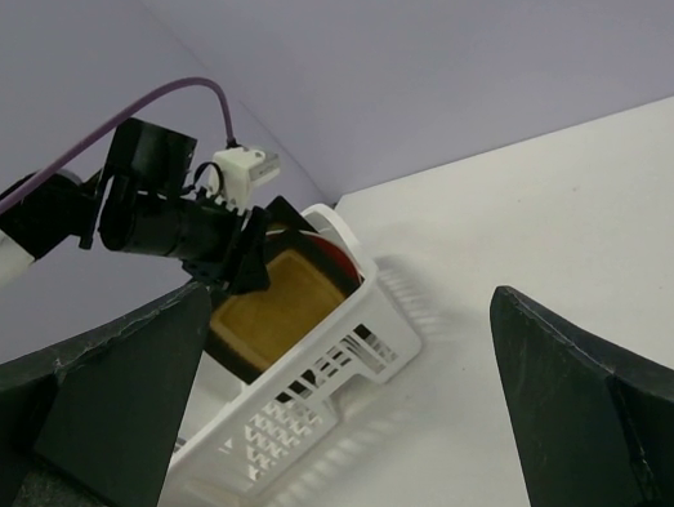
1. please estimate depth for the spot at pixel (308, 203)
Looks like 1.138 m.
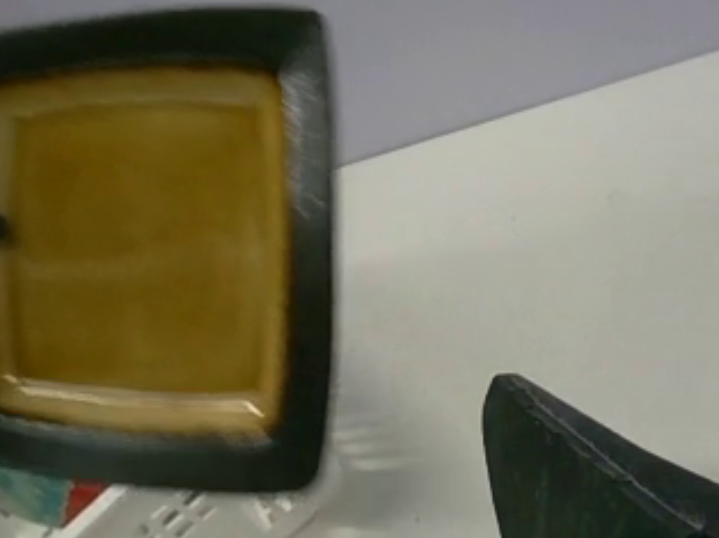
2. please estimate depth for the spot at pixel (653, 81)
Looks like 0.748 m.
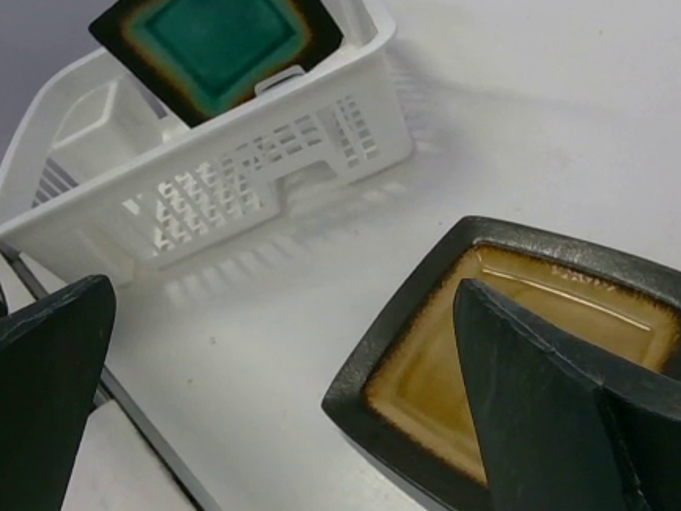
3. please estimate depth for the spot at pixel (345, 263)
Looks like 0.542 m.
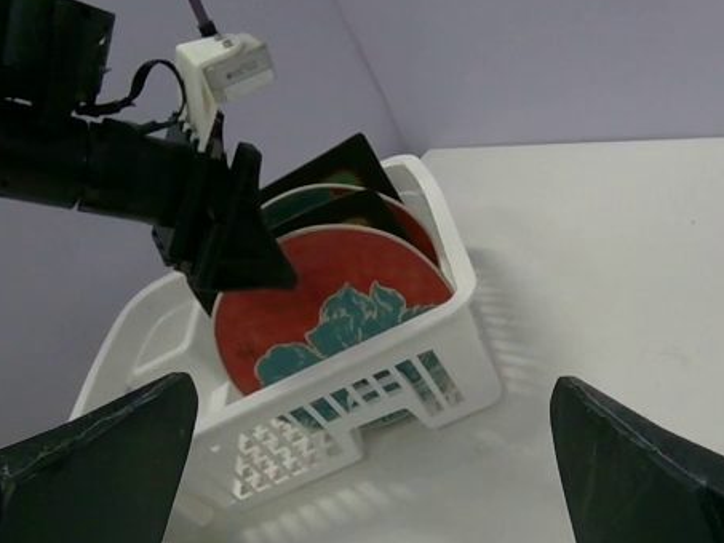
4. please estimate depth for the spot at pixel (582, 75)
Looks like 0.748 m.
